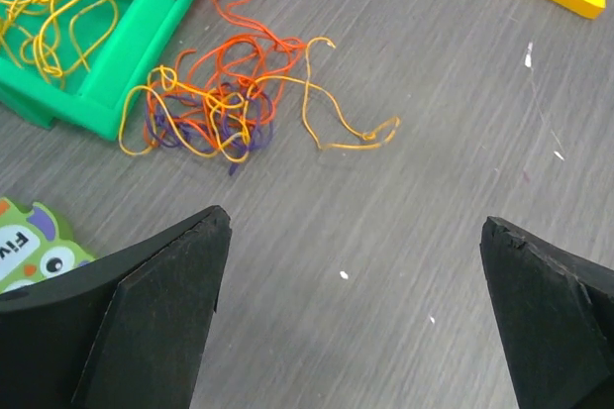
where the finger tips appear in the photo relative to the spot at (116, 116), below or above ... below
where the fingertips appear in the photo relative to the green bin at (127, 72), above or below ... below
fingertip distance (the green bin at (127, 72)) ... 193mm
